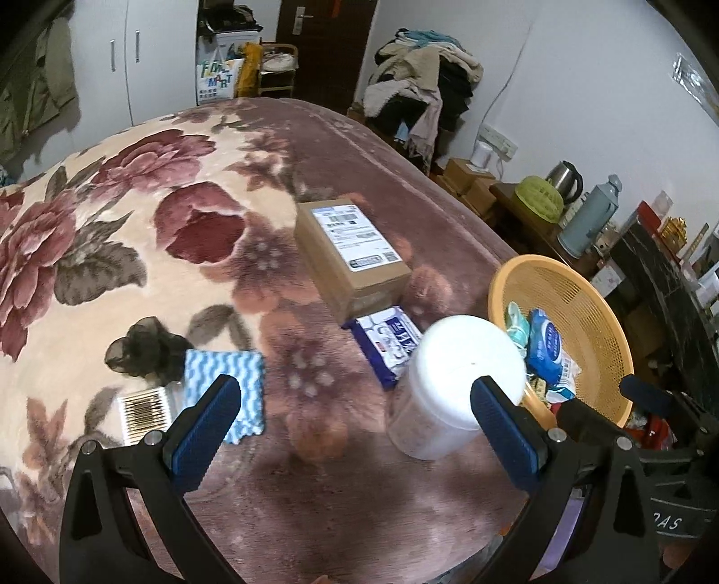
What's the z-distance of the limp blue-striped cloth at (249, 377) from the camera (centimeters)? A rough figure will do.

27 centimeters.

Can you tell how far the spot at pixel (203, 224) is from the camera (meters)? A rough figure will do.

Looks like 0.40 meters.

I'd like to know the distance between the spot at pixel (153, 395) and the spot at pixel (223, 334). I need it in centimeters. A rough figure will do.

Roughly 12 centimeters.

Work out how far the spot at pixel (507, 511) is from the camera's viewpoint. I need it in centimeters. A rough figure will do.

The camera is 23 centimeters from the spot at pixel (507, 511).

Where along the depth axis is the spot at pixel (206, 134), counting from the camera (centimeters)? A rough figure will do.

Around 61 centimeters.

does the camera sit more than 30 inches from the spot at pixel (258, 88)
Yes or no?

yes

